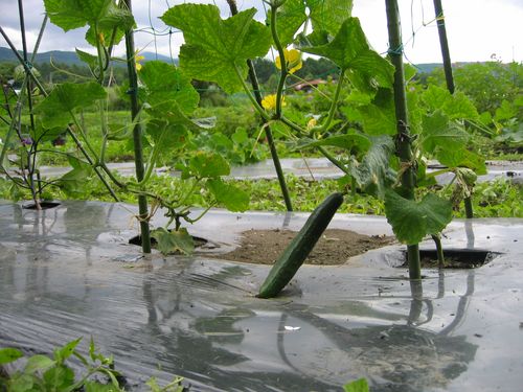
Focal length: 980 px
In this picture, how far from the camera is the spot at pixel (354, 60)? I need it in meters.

1.54 metres

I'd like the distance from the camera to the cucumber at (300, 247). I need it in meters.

1.63 metres

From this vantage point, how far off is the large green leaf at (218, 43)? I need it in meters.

1.63 metres

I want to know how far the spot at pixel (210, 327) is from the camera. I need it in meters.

1.47 metres

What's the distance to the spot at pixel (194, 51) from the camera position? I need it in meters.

1.65 metres

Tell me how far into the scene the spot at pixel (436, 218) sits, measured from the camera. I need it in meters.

1.52 metres

